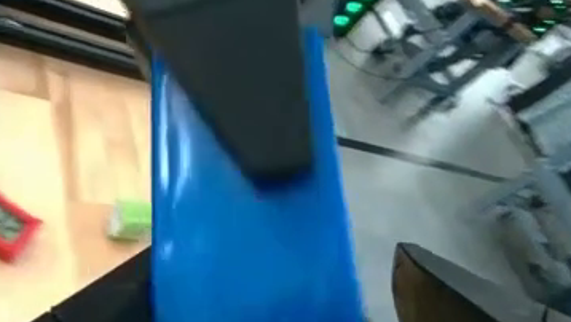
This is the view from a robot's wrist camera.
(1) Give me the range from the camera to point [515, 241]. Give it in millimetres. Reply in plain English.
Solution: The range from the camera to point [515, 241] is 3342 mm.
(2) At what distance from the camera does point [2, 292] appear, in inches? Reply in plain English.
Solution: The distance from the camera to point [2, 292] is 12.6 in.
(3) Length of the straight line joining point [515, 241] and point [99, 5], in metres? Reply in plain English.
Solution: The real-world distance between point [515, 241] and point [99, 5] is approximately 3.292 m.
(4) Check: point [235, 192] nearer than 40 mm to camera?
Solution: No
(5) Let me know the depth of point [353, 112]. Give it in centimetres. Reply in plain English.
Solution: In this image, the depth of point [353, 112] is roughly 307.8 cm.
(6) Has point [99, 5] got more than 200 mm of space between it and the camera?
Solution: Yes
